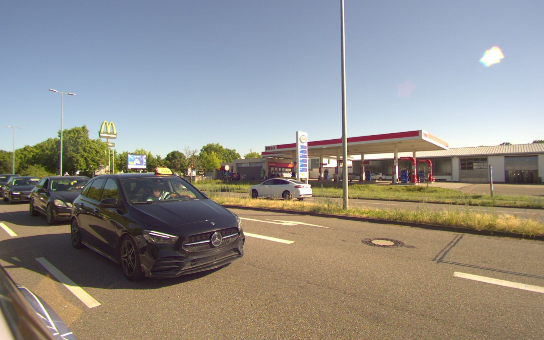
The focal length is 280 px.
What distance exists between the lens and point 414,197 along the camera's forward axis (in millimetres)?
20002

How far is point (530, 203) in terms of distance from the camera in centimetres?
1567

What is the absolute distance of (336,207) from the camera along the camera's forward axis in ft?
33.1

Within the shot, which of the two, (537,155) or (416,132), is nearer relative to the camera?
(416,132)

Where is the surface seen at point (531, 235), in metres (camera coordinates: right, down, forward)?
(5.77, 1.41, 6.19)

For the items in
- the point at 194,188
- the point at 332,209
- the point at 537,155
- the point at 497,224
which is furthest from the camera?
the point at 537,155

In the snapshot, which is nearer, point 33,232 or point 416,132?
point 33,232

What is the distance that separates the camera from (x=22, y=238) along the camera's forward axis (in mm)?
6816

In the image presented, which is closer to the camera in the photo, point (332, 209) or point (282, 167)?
point (332, 209)

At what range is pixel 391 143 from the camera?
35.7 metres

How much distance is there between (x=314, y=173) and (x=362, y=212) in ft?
191

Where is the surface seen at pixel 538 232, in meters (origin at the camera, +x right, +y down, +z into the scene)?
(5.97, 1.36, 6.23)

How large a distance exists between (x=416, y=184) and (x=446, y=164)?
20.5m

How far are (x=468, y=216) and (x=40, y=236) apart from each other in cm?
1106

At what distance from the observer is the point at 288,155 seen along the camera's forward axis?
50.5 m

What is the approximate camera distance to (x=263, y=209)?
11.2 metres

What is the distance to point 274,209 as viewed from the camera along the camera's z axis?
36.0 feet

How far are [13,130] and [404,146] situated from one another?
66003 mm

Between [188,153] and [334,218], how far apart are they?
132 feet

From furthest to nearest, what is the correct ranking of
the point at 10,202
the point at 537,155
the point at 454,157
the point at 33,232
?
1. the point at 454,157
2. the point at 537,155
3. the point at 10,202
4. the point at 33,232

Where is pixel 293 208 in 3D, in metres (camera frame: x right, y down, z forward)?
(0.95, 1.45, 10.65)

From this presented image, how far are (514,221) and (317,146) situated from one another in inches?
1297

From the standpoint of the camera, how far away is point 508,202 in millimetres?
16444
